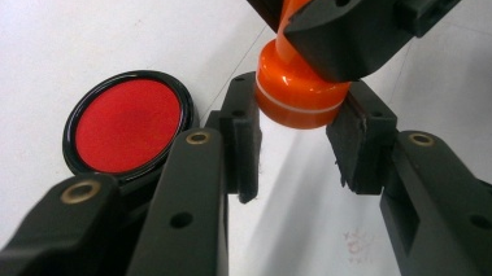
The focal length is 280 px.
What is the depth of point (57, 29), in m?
0.203
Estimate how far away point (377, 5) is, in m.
0.051
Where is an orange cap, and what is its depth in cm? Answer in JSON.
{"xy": [299, 99], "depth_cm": 7.0}
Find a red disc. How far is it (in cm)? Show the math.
Position in the image: (126, 127)
Endpoints: (88, 164), (166, 87)
Size in pixels = sqrt((166 - 88)^2 + (164 - 87)^2) = 110 px
Real size: about 5.5 cm
Distance = focal length * real size / size in pixels = 280 * 5.5 / 110 = 14.0 cm
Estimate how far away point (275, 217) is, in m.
0.132
